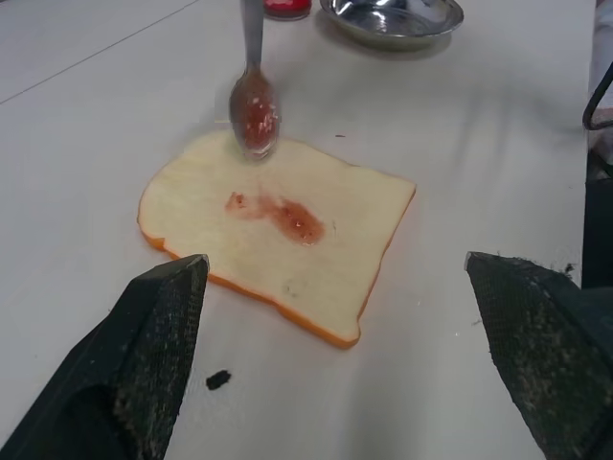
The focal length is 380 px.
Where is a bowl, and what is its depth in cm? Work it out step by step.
Location: (384, 24)
Endpoints: (337, 25), (459, 25)
Span in the image = 459 - 337 = 122 px
Physical span: about 11.3 cm
Depth = focal length * physical span / span in the image = 380 * 11.3 / 122 = 35.2 cm
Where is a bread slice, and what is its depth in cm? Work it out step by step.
Location: (294, 227)
Endpoints: (153, 179), (380, 266)
Span in the image = sqrt((380 - 153)^2 + (266 - 179)^2) = 243 px
Physical span: about 13.6 cm
Depth = focal length * physical span / span in the image = 380 * 13.6 / 243 = 21.3 cm
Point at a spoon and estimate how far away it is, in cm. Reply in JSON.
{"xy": [254, 112], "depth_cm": 20.7}
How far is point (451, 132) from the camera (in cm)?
27.7
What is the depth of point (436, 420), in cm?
15.5
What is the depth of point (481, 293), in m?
0.094
